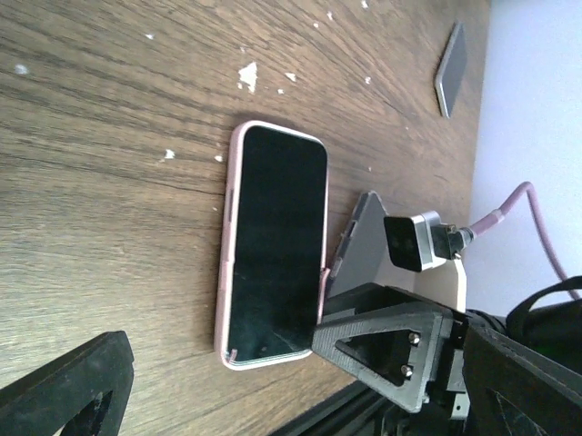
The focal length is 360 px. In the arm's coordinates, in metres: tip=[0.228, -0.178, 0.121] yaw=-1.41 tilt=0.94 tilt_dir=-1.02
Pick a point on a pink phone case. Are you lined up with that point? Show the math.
Pink phone case: at (237, 140)
Going straight down, the gripper lands at: (106, 278)
Error right in the image ≈ 0.078 m
Error up in the image ≈ 0.067 m
Image right, in the arm's axes = (cos(yaw), sin(yaw)) = (cos(-1.41), sin(-1.41)) = (0.160, -0.987)
Image up, in the arm's axes = (-sin(yaw), cos(yaw)) = (0.987, 0.160)
Move = error right × image right + error up × image up = 0.078 × (0.160, -0.987) + 0.067 × (0.987, 0.160) = (0.079, -0.066) m
Goal = tip + move = (0.228, -0.178) + (0.079, -0.066) = (0.307, -0.244) m
Length of the move = √(0.079² + (-0.066)²) = 0.103 m
Lined up (within 0.02 m)? 0.103 ≥ 0.02, so no
